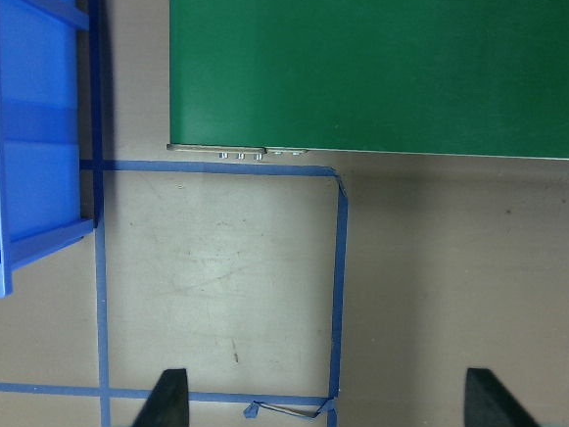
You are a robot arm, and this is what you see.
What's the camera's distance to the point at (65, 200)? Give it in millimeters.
About 421 millimeters.

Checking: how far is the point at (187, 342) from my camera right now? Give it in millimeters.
Estimated at 471 millimeters.

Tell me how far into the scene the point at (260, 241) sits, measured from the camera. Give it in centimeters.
The point at (260, 241) sits about 45.1 centimeters away.

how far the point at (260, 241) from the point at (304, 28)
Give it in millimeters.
Roughly 201 millimeters in a straight line.

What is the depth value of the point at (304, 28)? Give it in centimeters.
35.1 centimeters or so.

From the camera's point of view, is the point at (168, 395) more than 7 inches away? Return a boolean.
False

